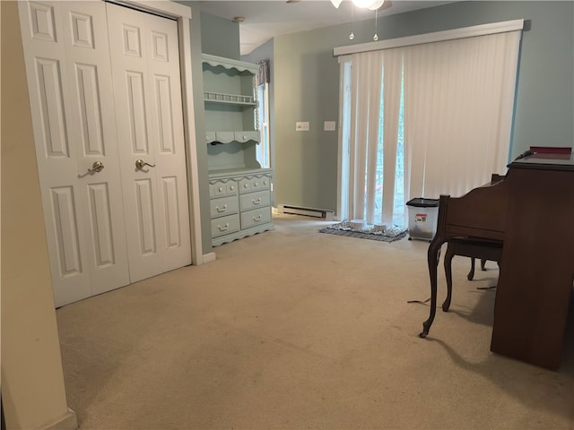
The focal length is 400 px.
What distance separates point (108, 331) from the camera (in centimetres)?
236

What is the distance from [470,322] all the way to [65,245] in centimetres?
264

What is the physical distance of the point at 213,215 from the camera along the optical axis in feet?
13.3

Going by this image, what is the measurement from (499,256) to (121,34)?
2.85m

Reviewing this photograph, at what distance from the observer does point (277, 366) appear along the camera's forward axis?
1.96 metres

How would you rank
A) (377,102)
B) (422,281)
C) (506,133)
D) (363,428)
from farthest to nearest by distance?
1. (377,102)
2. (506,133)
3. (422,281)
4. (363,428)

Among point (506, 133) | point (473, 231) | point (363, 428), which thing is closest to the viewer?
point (363, 428)

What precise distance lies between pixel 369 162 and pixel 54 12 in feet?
11.4

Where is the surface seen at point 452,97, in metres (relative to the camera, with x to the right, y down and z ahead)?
(1.72, -1.23, 4.16)

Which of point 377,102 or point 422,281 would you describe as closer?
point 422,281

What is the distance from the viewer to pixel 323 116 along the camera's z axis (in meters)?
5.20

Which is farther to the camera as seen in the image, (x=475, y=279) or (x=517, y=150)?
(x=517, y=150)

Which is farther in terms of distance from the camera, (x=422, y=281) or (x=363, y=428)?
(x=422, y=281)

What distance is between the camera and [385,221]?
4.84 metres

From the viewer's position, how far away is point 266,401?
1.71 meters

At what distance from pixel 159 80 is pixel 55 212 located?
1.26 m

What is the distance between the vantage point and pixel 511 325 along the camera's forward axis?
6.44 feet

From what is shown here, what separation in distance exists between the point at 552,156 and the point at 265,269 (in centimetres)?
219

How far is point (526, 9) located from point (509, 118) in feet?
3.19

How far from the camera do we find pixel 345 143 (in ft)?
16.6

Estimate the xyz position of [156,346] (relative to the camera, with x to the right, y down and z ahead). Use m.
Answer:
(-0.71, 0.71, 2.18)

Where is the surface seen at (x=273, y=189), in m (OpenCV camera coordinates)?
(-0.22, -0.40, 6.23)

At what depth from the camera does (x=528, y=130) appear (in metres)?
3.83
